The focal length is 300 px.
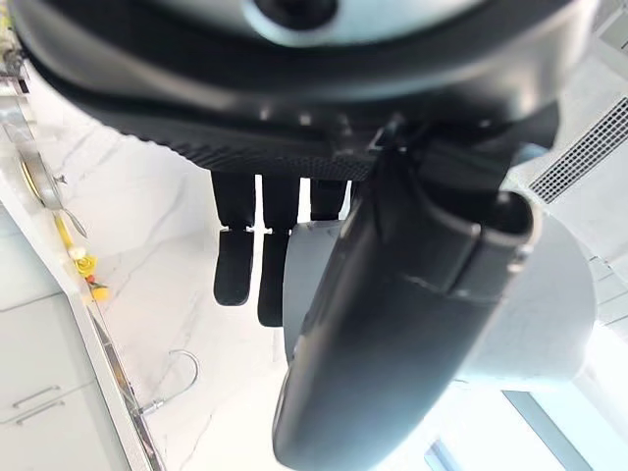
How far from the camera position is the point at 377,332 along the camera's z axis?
0.060 m

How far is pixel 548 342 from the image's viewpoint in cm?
11.4

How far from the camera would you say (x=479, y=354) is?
0.373 feet

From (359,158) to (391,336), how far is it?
0.037 metres

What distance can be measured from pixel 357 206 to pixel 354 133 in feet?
0.047

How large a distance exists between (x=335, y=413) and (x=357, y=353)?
0.020m

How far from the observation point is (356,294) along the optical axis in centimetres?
5.9

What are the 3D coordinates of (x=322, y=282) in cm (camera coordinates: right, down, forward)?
(-0.1, 0.8, 7.0)

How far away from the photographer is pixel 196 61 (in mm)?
43

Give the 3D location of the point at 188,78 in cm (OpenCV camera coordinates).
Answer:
(-2.0, -2.5, 4.4)

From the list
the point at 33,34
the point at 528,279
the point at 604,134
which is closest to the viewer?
the point at 33,34

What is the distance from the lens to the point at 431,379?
65mm

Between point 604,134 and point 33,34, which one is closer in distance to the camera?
point 33,34

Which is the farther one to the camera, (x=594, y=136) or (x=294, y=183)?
(x=594, y=136)

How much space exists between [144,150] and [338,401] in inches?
74.02

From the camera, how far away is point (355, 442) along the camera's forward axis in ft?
0.251

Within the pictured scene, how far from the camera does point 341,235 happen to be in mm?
65

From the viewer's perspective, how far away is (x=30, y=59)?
4.6 centimetres

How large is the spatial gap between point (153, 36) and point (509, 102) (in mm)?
54

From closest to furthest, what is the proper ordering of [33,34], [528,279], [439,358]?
[33,34] → [439,358] → [528,279]

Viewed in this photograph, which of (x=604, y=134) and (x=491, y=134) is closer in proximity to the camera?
(x=491, y=134)

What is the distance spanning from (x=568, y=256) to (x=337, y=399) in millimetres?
114

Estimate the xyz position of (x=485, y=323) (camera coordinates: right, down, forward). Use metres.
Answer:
(0.032, 0.016, 0.060)
